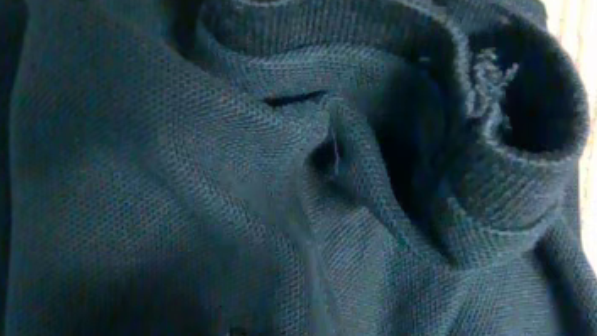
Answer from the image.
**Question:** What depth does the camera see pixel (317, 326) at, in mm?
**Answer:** 102 millimeters

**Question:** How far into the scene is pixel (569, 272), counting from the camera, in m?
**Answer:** 0.141 meters

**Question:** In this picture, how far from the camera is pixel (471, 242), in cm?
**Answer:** 9.3 centimeters

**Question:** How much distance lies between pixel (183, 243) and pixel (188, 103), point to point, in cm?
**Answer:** 2.6 centimeters

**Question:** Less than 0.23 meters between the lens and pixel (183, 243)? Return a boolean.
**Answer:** true

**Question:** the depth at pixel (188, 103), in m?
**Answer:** 0.094 meters

